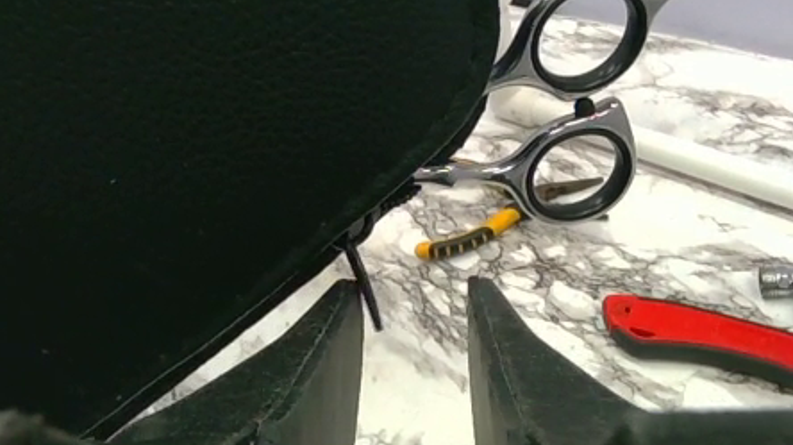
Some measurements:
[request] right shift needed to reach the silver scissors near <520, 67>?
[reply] Yes
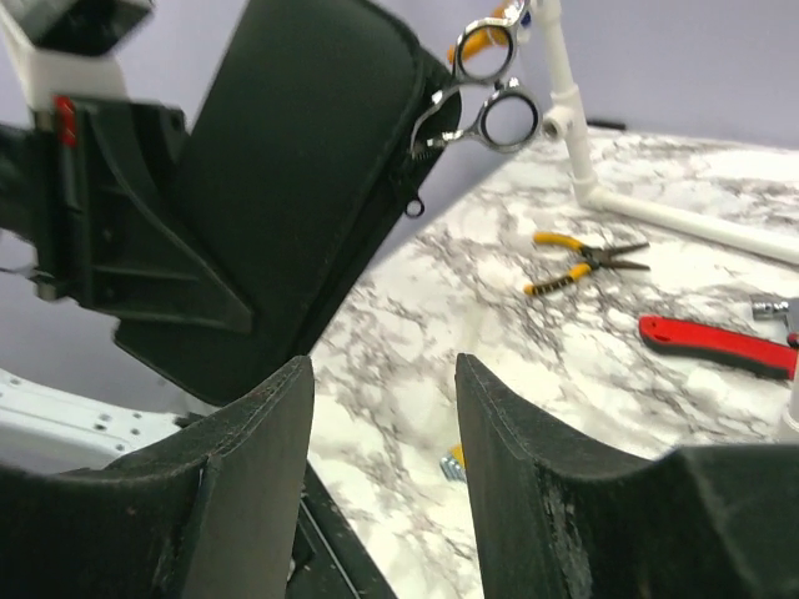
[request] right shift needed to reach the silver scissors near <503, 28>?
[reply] Yes
